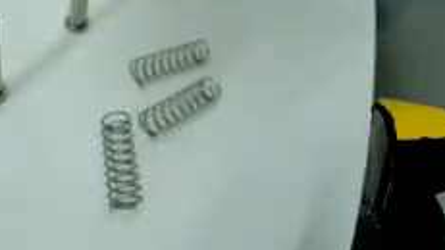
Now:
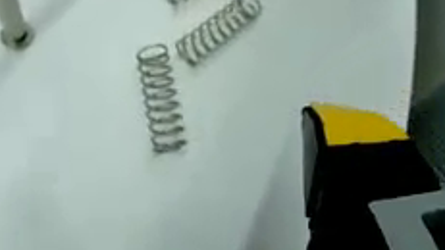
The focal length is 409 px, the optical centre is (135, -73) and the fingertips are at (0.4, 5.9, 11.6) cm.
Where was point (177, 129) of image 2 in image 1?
[135, 188]
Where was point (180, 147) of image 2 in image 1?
[135, 204]
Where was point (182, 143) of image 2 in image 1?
[138, 201]
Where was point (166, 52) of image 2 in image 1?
[129, 120]
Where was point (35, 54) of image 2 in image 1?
[8, 112]
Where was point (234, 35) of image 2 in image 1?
[193, 113]
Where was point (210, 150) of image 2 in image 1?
[165, 211]
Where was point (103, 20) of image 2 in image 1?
[73, 89]
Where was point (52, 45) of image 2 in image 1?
[24, 106]
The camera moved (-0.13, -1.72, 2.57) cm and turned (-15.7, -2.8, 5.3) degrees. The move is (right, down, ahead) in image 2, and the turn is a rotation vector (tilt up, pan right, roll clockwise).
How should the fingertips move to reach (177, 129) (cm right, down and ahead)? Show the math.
Match in image 1: (135, 188)
Lens distortion: too large to triangulate
Depth ~ 17.4 cm
Right of the camera ~ 2.0 cm
Down from the camera ~ 9.5 cm
From the fingertips = (right, down, depth) - fingertips = (2.0, 9.5, 17.4) - (0.4, 5.9, 11.6) = (1.6, 3.6, 5.8) cm
Is that point where the fingertips would close? no
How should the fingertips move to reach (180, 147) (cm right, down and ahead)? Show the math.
Match in image 1: (135, 204)
Lens distortion: too large to triangulate
Depth ~ 16.7 cm
Right of the camera ~ 2.1 cm
Down from the camera ~ 10.1 cm
From the fingertips = (right, down, depth) - fingertips = (2.1, 10.1, 16.7) - (0.4, 5.9, 11.6) = (1.7, 4.2, 5.1) cm
Is that point where the fingertips would close? no
